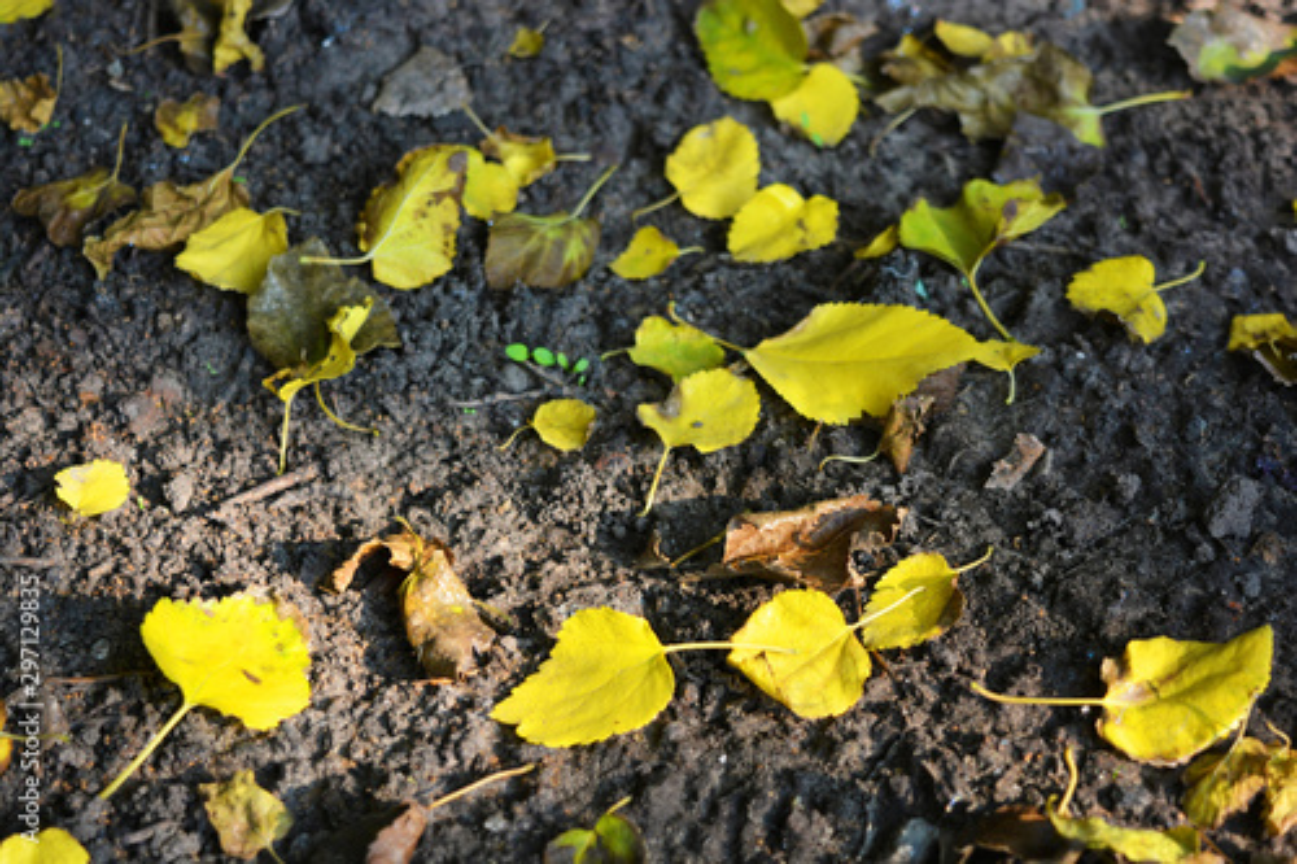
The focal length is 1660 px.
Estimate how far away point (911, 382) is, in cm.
54.2
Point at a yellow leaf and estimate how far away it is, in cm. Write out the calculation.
Pixel: (865, 359)
Edge pixels: (758, 372), (1033, 348)
Span in the image = √((1033 - 758)² + (372 - 348)²) = 276 px
Real span ≈ 9.2 cm
Distance from the camera = focal length × real span / span in the image = 1660 × 9.2 / 276 = 55.3 cm
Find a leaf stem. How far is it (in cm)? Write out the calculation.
Pixel: (1038, 699)
Edge pixels: (974, 691), (1103, 704)
Span in the image = √((1103 - 974)² + (704 - 691)²) = 130 px
Real span ≈ 3.8 cm
Distance from the camera = focal length × real span / span in the image = 1660 × 3.8 / 130 = 48.5 cm
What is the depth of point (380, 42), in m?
0.661
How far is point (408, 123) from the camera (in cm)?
64.3
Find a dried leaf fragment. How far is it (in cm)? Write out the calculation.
Pixel: (810, 540)
Edge pixels: (725, 556), (904, 517)
Span in the image = √((904 - 725)² + (556 - 517)²) = 183 px
Real span ≈ 5.8 cm
Distance from the camera = focal length × real span / span in the image = 1660 × 5.8 / 183 = 52.6 cm
